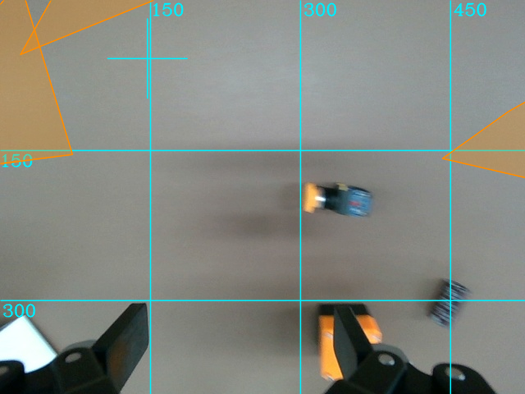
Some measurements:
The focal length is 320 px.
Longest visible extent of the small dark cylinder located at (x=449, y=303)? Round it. 7 cm
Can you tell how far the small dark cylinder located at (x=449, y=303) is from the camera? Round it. 45 cm
